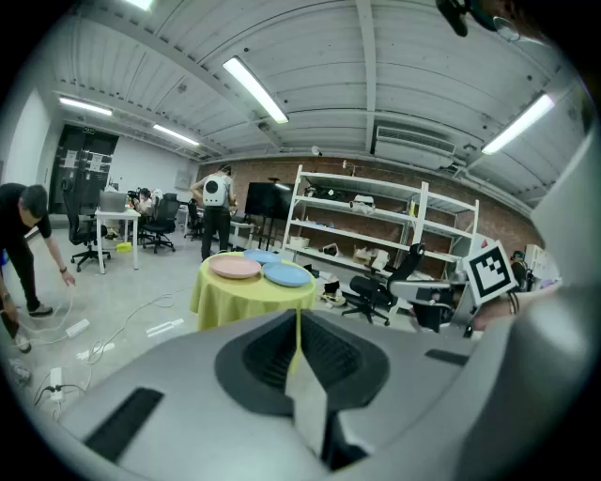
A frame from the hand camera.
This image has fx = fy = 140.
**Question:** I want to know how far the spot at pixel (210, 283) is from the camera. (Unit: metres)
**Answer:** Somewhere near 0.47m.

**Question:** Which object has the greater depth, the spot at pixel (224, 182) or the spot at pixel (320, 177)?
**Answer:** The farther one is the spot at pixel (320, 177).

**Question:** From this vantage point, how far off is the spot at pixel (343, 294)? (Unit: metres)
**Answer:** 2.00m, roughly.

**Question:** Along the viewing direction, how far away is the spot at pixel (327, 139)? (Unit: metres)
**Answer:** Roughly 2.62m from the viewpoint.

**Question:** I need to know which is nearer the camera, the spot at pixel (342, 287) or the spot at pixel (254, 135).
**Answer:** It looks like the spot at pixel (342, 287) is nearer.

